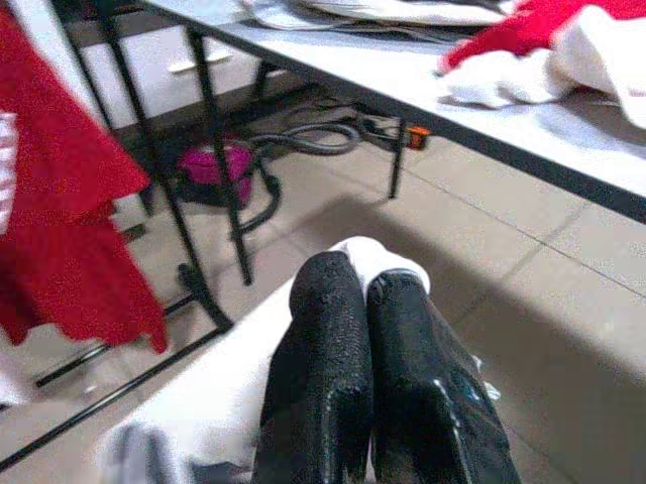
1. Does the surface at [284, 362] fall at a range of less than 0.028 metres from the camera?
Nope
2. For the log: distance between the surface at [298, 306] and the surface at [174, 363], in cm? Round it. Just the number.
89
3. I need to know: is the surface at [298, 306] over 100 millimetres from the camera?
Nope
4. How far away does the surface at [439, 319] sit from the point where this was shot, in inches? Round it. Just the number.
3
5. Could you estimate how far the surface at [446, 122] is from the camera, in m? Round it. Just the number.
0.33
